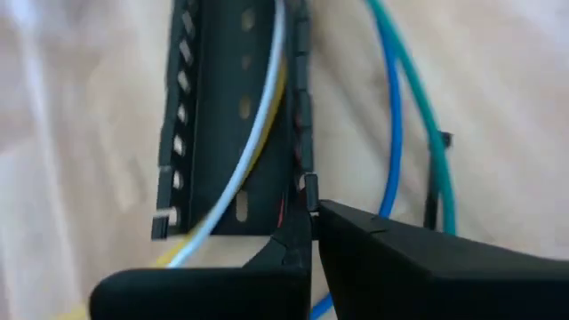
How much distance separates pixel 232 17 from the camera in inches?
6.47

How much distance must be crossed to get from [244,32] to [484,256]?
6.08 inches

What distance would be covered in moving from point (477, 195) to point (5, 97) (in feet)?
0.976

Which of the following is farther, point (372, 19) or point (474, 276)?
point (372, 19)

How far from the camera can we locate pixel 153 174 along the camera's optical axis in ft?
0.525

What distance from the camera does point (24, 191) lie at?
0.180 metres

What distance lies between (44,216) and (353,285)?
193mm

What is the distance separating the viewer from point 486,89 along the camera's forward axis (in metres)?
0.127

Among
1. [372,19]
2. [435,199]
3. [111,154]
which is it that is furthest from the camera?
[111,154]

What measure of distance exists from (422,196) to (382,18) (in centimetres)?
9.0

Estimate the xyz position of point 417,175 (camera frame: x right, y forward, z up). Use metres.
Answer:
(0.058, 0.127, -0.006)

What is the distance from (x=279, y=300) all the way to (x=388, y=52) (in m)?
0.137

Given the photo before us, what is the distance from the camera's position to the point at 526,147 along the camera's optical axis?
0.119 metres

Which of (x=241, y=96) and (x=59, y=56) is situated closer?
(x=241, y=96)

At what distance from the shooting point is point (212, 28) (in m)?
0.165

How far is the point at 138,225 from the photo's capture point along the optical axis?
0.156m

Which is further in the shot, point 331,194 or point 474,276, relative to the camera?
point 331,194

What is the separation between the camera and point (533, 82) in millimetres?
123

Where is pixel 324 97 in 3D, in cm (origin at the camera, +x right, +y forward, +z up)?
(1.9, 14.5, 3.3)

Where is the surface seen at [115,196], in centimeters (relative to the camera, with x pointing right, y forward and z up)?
(-9.8, 16.3, -2.0)

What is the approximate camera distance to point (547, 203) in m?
0.113

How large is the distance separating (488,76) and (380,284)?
0.389 feet

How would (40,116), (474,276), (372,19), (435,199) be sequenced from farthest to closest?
(40,116) > (372,19) > (435,199) > (474,276)
